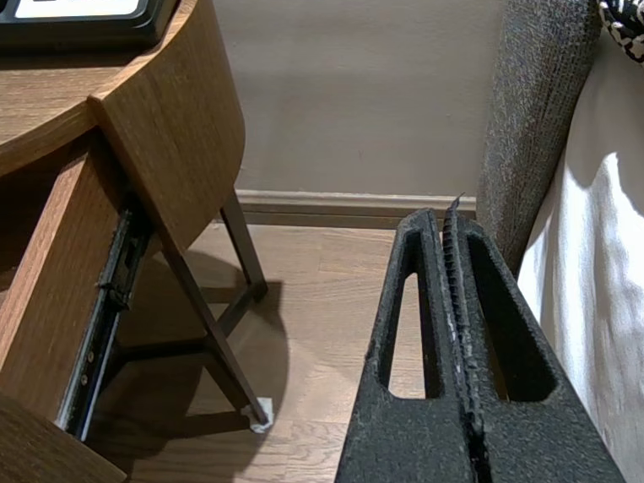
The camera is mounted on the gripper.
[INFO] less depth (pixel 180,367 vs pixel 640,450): pixel 640,450
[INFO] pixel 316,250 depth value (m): 1.042
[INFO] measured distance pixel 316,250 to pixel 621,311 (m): 0.775
